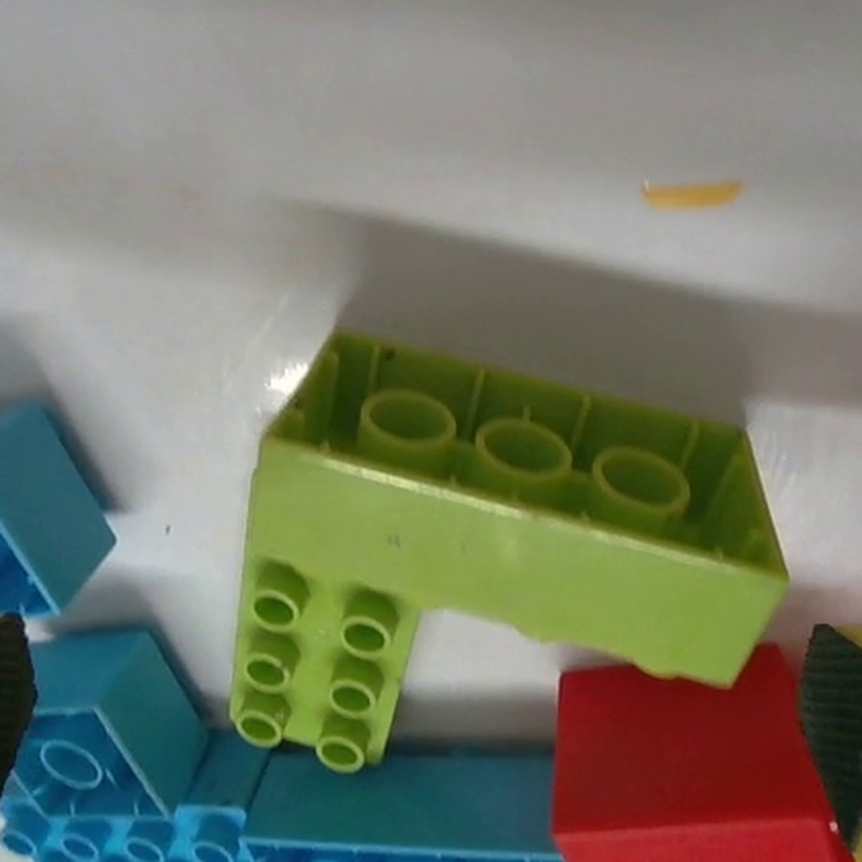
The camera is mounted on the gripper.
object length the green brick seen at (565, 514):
6.3 cm.
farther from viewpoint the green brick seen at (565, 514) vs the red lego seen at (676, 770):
The red lego.
